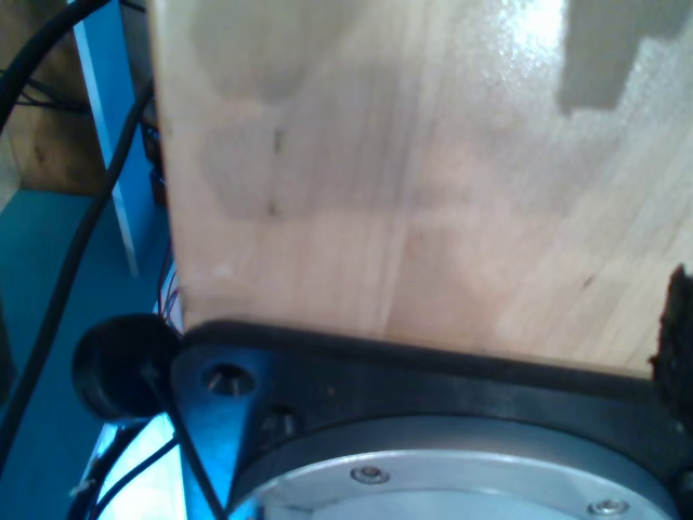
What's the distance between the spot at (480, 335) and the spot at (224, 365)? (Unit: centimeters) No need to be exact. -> approximately 5 cm
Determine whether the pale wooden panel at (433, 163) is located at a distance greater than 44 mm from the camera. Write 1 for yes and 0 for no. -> 1
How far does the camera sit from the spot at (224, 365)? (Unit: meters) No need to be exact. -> approximately 0.13 m
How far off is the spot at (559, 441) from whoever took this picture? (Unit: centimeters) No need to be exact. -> approximately 14 cm
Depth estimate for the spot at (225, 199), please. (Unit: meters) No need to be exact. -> approximately 0.11 m
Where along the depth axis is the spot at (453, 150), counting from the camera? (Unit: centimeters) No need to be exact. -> approximately 10 cm
